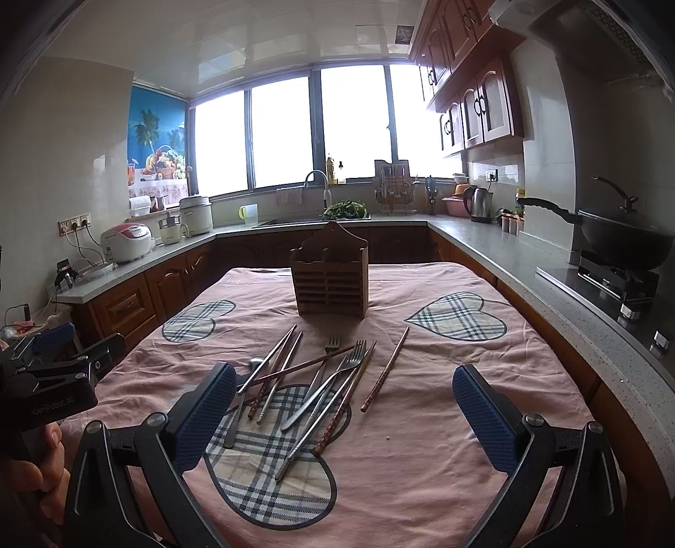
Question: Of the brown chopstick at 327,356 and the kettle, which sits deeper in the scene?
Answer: The kettle

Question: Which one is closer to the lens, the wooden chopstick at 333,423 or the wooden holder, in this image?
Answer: The wooden chopstick

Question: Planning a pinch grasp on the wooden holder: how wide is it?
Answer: Around 15.4 cm

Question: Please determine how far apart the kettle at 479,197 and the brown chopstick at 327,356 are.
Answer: Around 152.5 cm

